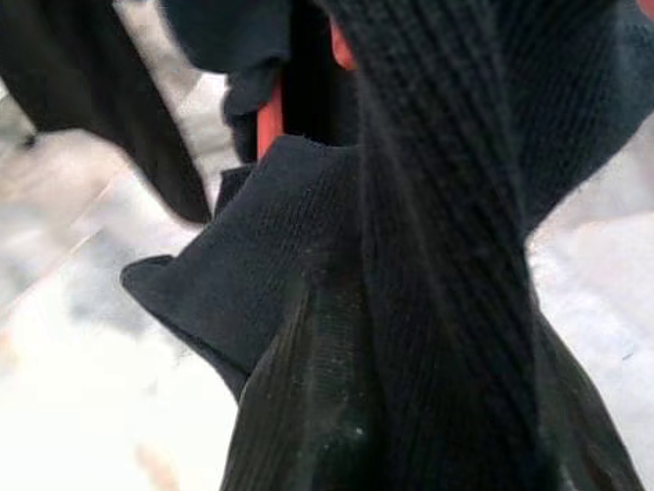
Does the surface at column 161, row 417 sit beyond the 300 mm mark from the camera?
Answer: Yes.
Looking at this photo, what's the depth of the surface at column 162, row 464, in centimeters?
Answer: 68.2 cm.
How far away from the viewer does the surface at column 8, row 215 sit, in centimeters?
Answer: 89.6 cm.
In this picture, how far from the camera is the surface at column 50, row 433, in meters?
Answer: 0.713 m.
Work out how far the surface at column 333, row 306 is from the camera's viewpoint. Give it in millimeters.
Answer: 66 mm.
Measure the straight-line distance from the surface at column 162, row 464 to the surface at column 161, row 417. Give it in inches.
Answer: 2.2 in.
